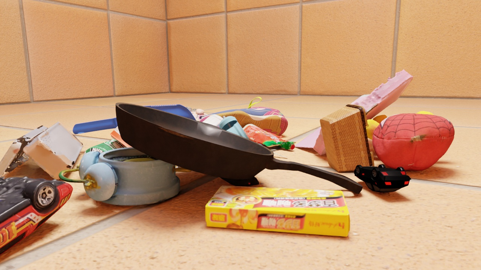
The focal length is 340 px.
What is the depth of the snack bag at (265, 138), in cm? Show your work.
Edge pixels: (243, 127), (293, 149)
True span across the line of sight ~ 12.7 cm
Span in pixels = sqrt((293 - 243)**2 + (149 - 127)**2) = 55 px
Depth = focal length * true span / span in pixels = 340 * 12.7 / 55 = 78.5 cm
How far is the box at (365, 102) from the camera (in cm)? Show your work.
Edge pixels: (310, 148), (409, 73)
True span across the line of sight ~ 26.5 cm
Span in pixels = sqrt((409 - 310)**2 + (148 - 73)**2) = 124 px
Depth = focal length * true span / span in pixels = 340 * 26.5 / 124 = 72.7 cm
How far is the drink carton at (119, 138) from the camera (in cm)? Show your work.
Edge pixels: (114, 128), (184, 171)
True span across the line of sight ~ 14.3 cm
Span in pixels = sqrt((184 - 114)**2 + (171 - 128)**2) = 82 px
Depth = focal length * true span / span in pixels = 340 * 14.3 / 82 = 59.3 cm
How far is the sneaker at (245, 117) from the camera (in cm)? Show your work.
Edge pixels: (213, 113), (284, 131)
True span across the line of sight ~ 19.4 cm
Span in pixels = sqrt((284 - 213)**2 + (131 - 113)**2) = 73 px
Depth = focal length * true span / span in pixels = 340 * 19.4 / 73 = 90.4 cm
